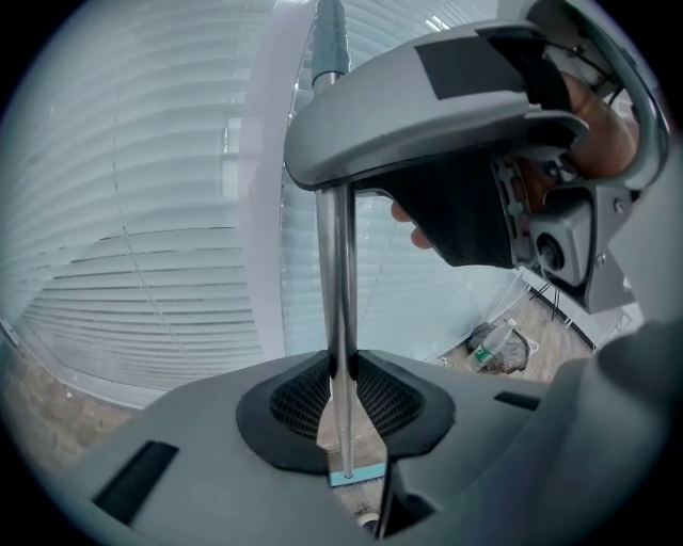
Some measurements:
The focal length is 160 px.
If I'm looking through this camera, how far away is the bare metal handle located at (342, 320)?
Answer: around 3.8 inches
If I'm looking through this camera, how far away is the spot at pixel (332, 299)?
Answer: around 3.8 inches
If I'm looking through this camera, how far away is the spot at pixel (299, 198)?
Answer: around 5.8 inches
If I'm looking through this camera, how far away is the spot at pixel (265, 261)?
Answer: around 6.0 inches
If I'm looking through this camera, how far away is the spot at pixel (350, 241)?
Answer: around 3.4 inches
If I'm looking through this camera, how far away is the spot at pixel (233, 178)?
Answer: around 4.3 inches
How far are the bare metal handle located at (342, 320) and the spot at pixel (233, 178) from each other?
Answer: around 5.6 inches
